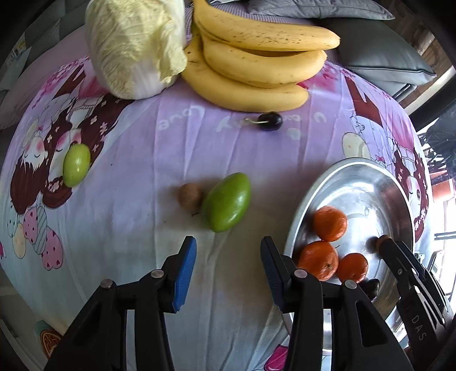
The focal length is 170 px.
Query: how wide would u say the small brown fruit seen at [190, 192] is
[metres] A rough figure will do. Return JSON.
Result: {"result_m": 0.02}
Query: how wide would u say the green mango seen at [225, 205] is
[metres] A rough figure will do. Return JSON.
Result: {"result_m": 0.03}
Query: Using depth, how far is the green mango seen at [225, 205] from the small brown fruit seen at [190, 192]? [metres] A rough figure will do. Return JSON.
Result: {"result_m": 0.03}
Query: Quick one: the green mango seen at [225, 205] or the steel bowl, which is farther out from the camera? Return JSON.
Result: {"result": "steel bowl"}
